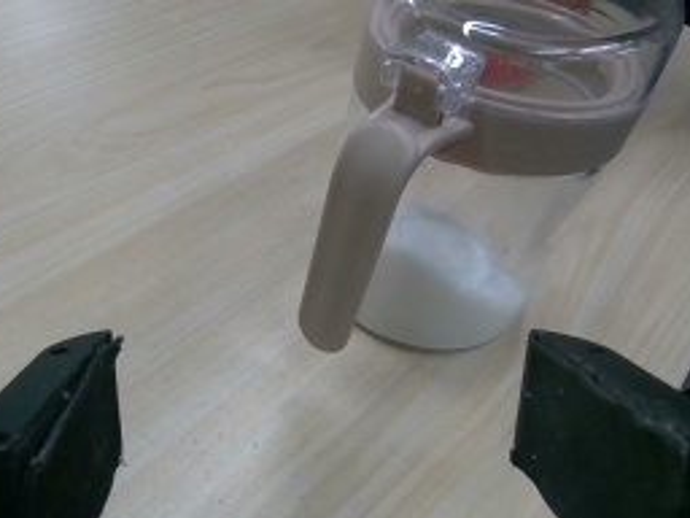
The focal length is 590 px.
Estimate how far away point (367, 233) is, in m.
0.141
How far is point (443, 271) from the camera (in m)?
0.187
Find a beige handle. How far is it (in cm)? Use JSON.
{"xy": [392, 141], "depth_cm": 13.2}
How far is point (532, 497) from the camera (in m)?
0.175
